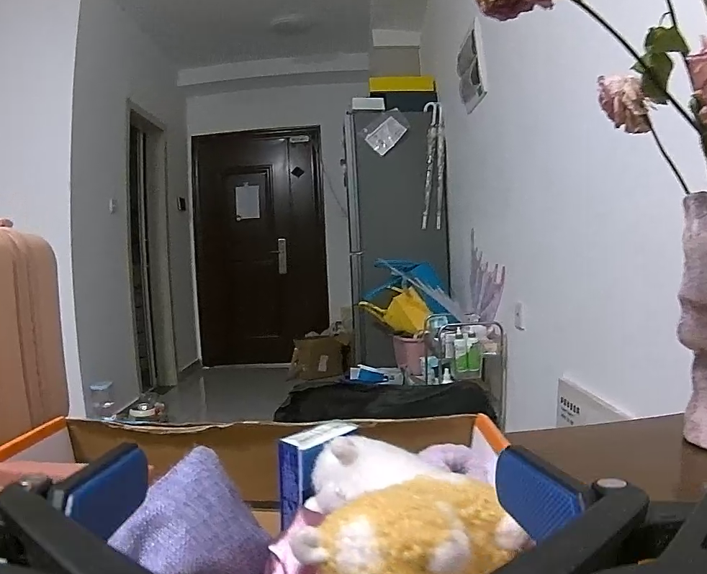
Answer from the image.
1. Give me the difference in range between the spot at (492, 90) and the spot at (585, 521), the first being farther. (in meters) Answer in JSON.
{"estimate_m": 1.84}
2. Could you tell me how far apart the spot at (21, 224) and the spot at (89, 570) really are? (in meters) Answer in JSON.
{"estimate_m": 2.96}
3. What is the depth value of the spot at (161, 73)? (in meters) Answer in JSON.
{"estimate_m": 3.89}
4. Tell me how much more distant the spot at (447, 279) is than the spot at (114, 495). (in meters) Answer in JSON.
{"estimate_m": 2.89}
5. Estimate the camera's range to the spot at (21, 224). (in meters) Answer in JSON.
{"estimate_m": 2.44}
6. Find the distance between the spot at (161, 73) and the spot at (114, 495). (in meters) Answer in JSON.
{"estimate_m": 4.44}
